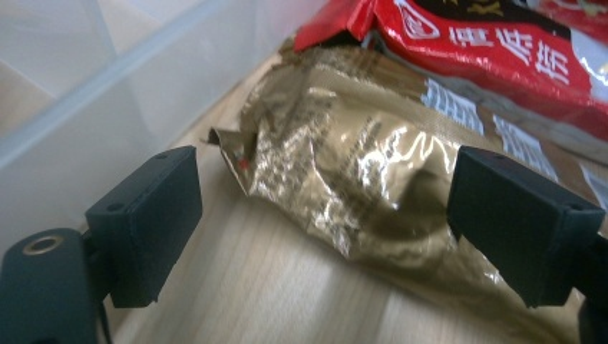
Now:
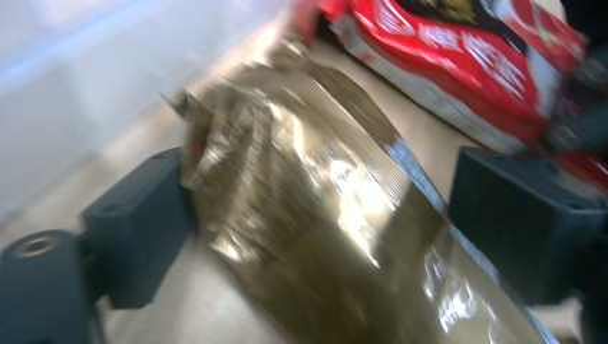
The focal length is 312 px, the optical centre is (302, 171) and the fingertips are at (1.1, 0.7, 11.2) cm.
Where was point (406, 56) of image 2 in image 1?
[437, 60]
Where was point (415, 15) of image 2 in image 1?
[438, 16]
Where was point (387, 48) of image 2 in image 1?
[417, 55]
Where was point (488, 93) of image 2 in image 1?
[531, 85]
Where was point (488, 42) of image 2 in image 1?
[521, 32]
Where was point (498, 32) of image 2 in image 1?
[531, 20]
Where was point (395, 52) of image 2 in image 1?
[425, 58]
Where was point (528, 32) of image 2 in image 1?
[567, 10]
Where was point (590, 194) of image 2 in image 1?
out of view
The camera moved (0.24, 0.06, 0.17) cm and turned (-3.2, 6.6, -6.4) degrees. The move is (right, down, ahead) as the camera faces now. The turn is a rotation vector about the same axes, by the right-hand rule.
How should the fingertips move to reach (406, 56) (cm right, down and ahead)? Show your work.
Match in image 1: (437, 60)
Lens distortion: small
With the camera's turn undone = (437, 60) rotated by (3.2, -6.6, 6.4) degrees = (410, 59)
Disparity in x = 410 - 406 = 4 px, too small to triangulate
Estimated depth ≈ 12.7 cm
Right of the camera = (x - centre x) × depth / focal length = (406 - 302) × 12.7 / 312 = 4.2 cm
Down from the camera = (y - centre y) × depth / focal length = (56 - 171) × 12.7 / 312 = -4.7 cm
Offset = (right, down, depth) - fingertips = (4.2, -4.7, 12.7) - (1.1, 0.7, 11.2) = (3.1, -5.4, 1.5) cm
Would closing now pinch that exact spot? no
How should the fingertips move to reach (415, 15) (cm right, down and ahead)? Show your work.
Match in image 1: (438, 16)
Lens distortion: small
With the camera's turn undone = (438, 16) rotated by (3.2, -6.6, 6.4) degrees = (417, 15)
Disparity in x = 417 - 415 = 2 px, too small to triangulate
Estimated depth ≈ 14.1 cm
Right of the camera ≈ 5.1 cm
Down from the camera ≈ -7.2 cm
Offset = (right, down, depth) - fingertips = (5.1, -7.2, 14.1) - (1.1, 0.7, 11.2) = (4.0, -7.9, 2.9) cm
Would closing now pinch that exact spot? no
